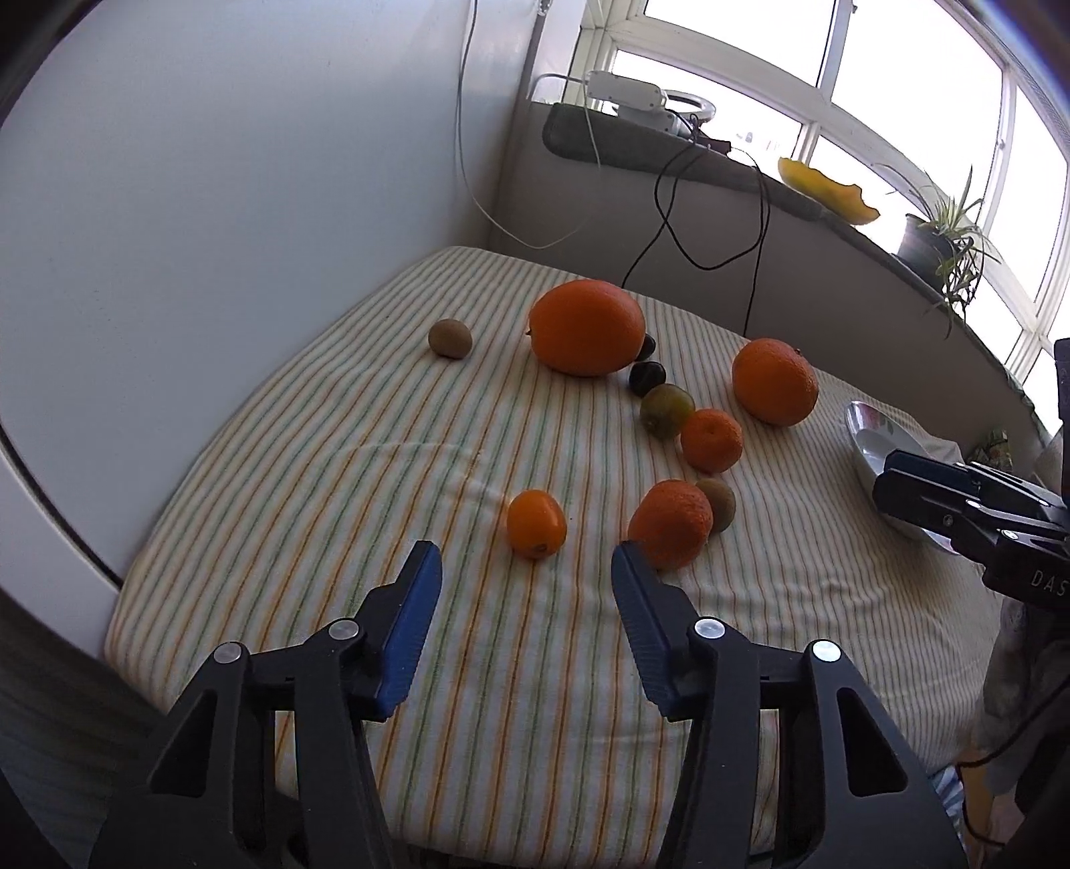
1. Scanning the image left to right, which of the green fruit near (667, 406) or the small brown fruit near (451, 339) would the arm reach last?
the green fruit
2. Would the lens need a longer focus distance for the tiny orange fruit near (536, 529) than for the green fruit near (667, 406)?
no
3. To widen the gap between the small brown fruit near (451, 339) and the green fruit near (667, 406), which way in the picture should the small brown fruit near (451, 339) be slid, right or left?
left
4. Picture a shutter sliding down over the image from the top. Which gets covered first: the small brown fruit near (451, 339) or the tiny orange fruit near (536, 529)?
the small brown fruit
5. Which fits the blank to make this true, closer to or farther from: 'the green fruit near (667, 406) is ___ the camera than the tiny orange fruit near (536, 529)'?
farther from
